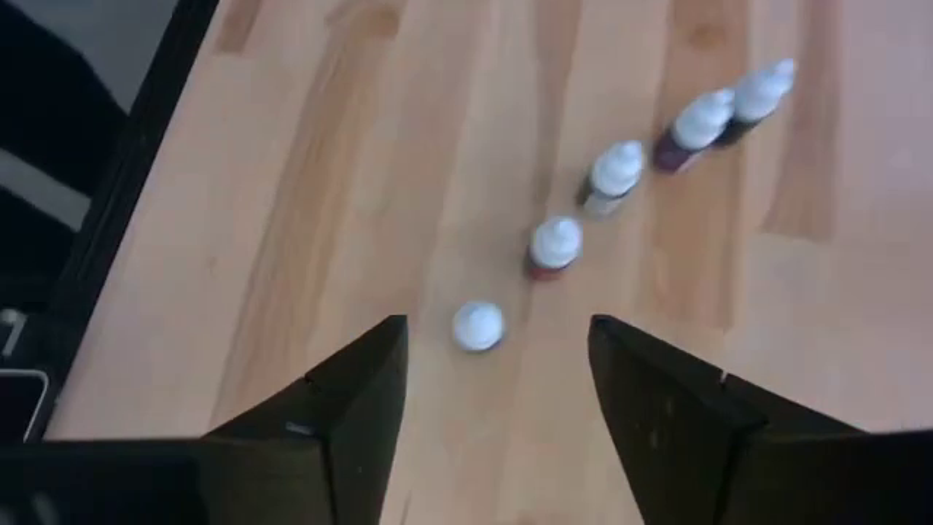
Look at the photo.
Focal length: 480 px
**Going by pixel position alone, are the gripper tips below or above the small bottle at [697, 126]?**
below

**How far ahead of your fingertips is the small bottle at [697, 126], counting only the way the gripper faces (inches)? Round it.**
~4 in

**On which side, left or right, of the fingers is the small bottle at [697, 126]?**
right

